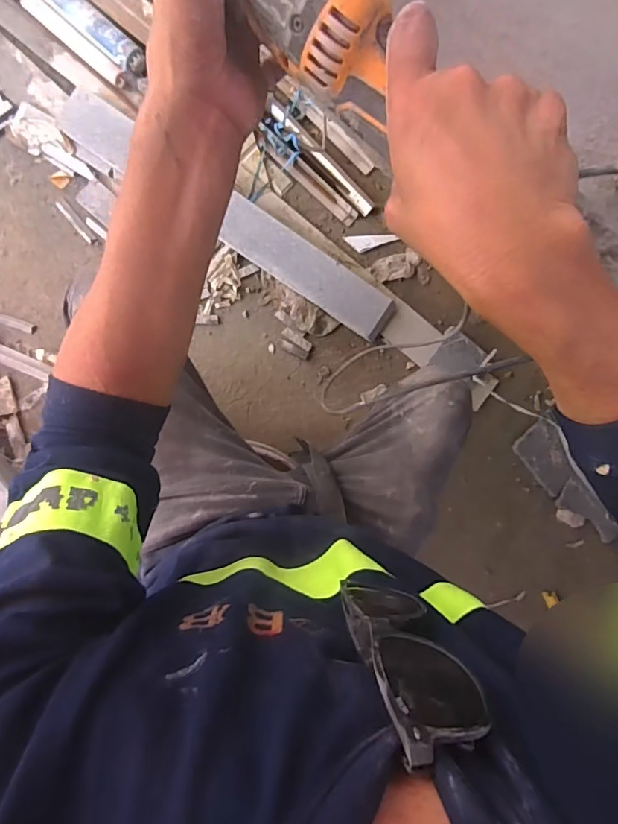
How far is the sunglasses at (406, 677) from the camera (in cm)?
23.5
